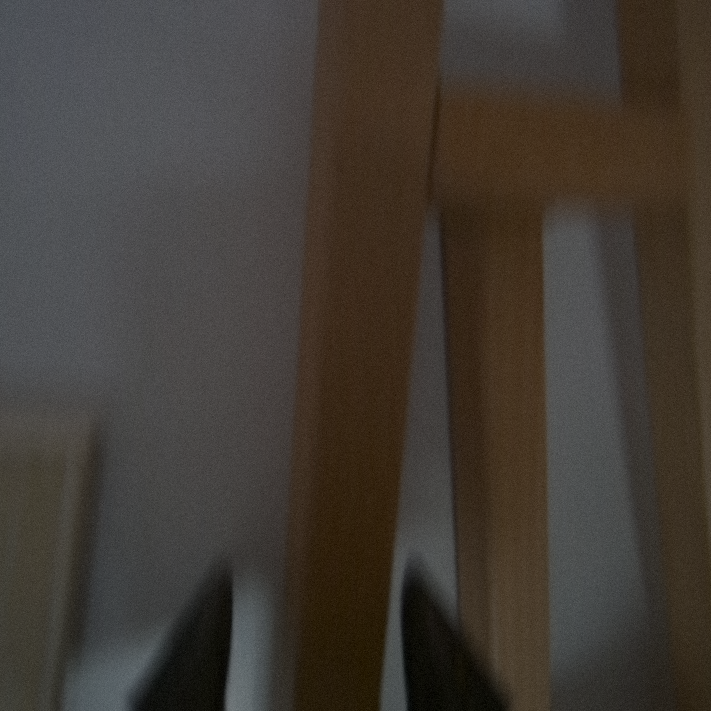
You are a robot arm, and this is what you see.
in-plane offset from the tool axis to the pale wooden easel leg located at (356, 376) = Right 0.7 centimeters / up 5.3 centimeters
